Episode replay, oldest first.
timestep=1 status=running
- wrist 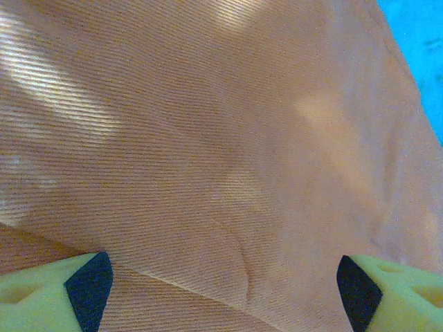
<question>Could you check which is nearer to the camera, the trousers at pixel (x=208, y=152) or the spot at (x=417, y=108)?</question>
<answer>The trousers at pixel (x=208, y=152) is nearer.</answer>
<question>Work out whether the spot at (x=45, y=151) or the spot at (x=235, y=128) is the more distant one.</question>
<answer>The spot at (x=235, y=128) is farther.</answer>
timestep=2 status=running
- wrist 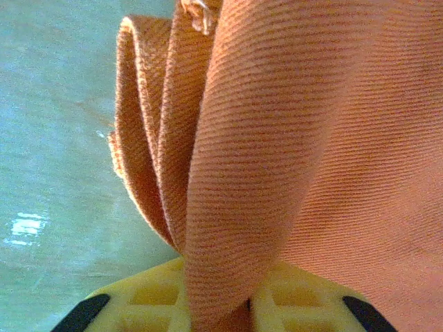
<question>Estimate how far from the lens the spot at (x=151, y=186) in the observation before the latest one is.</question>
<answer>Looks like 115 mm.</answer>
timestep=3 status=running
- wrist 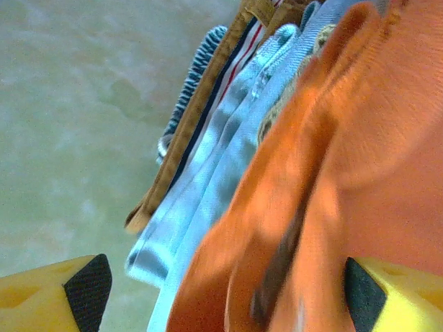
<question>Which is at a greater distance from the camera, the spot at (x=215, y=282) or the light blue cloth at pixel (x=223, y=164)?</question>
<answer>The light blue cloth at pixel (x=223, y=164) is further.</answer>
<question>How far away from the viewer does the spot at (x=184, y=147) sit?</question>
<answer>Approximately 182 mm.</answer>
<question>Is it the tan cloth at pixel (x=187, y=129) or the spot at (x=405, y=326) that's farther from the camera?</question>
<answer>The tan cloth at pixel (x=187, y=129), I'd say.</answer>
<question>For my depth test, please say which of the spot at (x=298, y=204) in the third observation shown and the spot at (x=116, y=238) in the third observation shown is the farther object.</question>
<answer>The spot at (x=116, y=238) in the third observation shown is the more distant one.</answer>
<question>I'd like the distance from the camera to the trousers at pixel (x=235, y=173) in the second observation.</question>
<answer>Maybe 58 mm.</answer>
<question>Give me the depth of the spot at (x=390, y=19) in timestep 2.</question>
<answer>Close to 68 mm.</answer>
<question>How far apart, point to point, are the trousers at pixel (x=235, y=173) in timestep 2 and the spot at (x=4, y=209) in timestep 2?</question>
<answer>Roughly 68 mm.</answer>
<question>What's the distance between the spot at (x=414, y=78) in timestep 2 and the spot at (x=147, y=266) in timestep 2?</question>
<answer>About 104 mm, straight-line.</answer>
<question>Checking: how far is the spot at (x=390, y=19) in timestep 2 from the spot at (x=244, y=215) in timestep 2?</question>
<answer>Looks like 62 mm.</answer>
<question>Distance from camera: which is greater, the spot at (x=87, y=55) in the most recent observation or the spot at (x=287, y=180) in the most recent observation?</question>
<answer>I'd go with the spot at (x=87, y=55) in the most recent observation.</answer>
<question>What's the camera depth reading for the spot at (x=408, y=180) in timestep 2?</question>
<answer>95 mm or so.</answer>
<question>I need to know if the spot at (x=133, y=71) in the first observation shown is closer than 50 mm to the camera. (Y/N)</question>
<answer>N</answer>
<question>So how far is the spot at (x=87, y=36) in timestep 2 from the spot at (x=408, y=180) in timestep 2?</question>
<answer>112 mm</answer>
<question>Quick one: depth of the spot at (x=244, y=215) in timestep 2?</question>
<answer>Estimated at 61 mm.</answer>
